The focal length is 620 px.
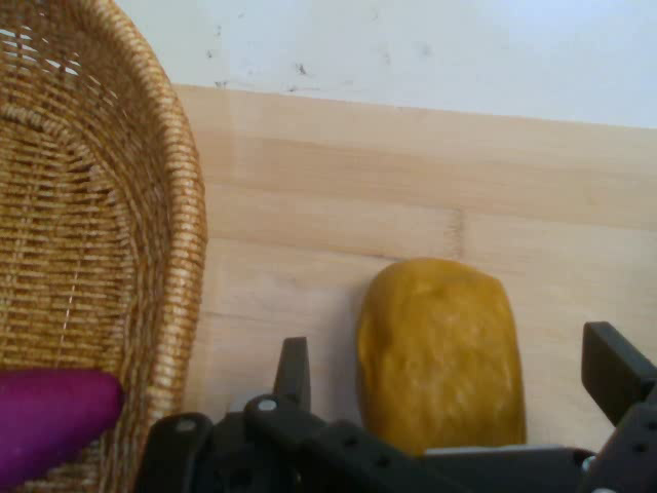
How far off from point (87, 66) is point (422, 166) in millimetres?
145

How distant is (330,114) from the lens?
28.0cm

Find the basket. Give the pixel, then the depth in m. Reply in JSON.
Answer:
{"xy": [123, 258], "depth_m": 0.256}

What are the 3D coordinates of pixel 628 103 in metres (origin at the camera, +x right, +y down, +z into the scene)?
(0.133, -0.063, 0.279)

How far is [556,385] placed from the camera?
0.807 ft

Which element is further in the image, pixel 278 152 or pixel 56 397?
pixel 278 152

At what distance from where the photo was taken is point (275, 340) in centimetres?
25.2

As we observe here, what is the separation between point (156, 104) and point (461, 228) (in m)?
0.135

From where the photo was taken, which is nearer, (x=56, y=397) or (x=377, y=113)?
(x=56, y=397)

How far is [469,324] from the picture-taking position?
0.206m

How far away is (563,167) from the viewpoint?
0.887 feet

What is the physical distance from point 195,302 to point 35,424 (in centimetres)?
7.6

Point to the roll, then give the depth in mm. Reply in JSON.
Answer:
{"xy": [439, 349], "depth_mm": 202}

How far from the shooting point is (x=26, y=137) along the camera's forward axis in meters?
0.272

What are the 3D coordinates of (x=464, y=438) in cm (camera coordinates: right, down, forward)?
(4.2, 5.9, 19.3)

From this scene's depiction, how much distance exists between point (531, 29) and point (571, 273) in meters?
0.117

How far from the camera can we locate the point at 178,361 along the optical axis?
0.176 m

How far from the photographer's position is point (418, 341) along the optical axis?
20.4 centimetres

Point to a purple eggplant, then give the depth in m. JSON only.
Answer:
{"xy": [51, 415], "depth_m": 0.212}

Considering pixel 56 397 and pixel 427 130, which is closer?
pixel 56 397
